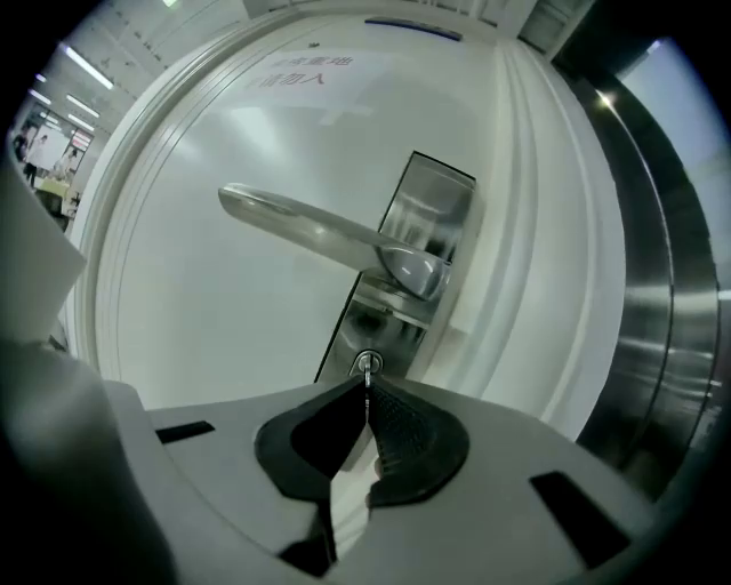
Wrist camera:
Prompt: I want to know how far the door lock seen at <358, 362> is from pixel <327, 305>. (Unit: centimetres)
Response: 5.3

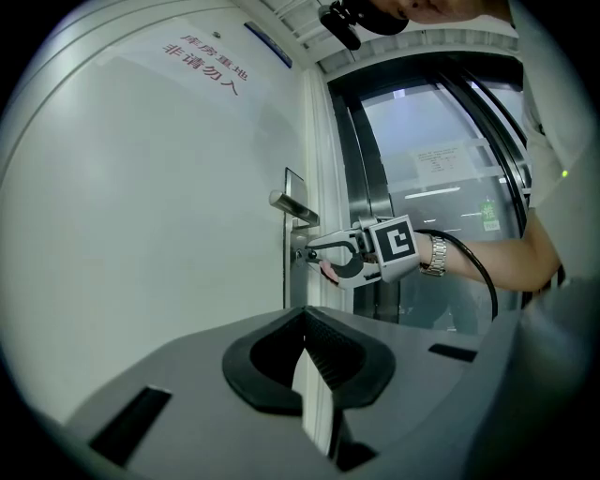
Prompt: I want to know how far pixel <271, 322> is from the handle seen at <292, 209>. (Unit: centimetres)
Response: 16.1

